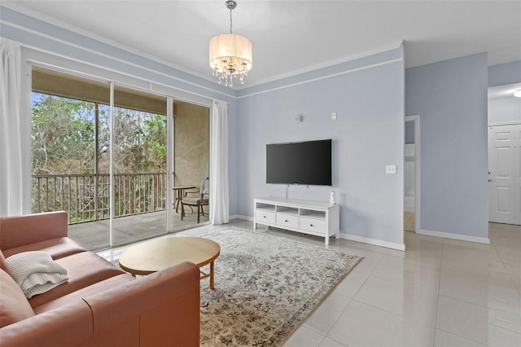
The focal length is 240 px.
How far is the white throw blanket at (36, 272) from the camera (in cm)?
144.5
